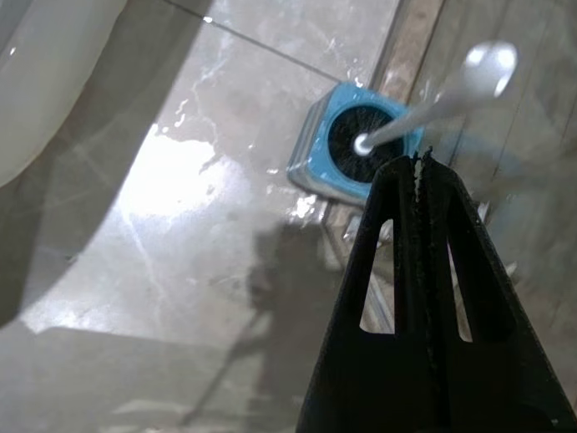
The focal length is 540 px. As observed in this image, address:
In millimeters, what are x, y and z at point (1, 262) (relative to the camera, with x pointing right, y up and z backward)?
(-320, -50, -646)

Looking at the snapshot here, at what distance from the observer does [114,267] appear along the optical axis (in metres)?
0.665

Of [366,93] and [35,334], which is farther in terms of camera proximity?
[35,334]

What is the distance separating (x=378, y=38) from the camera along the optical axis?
701mm

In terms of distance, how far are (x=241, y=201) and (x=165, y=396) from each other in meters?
0.254

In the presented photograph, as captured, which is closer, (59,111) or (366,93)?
(366,93)

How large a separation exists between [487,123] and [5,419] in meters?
0.686

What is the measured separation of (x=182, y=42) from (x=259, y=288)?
31.7 centimetres

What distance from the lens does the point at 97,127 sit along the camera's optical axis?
2.150ft

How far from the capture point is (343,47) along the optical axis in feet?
2.280

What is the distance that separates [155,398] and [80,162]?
294mm

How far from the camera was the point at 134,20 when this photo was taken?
2.151ft

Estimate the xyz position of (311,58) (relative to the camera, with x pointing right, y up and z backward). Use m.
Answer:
(0.029, 0.204, -0.689)

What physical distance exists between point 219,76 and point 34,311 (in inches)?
13.64

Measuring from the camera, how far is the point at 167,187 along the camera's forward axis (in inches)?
26.38

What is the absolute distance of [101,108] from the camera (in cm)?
65.5

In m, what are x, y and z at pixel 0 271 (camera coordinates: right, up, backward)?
(-0.321, -0.061, -0.646)

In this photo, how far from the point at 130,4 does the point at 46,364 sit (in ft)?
1.408

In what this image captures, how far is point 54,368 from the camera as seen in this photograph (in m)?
0.659

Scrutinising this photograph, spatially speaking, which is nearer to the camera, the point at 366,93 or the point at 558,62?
the point at 366,93

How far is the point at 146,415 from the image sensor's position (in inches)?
26.63
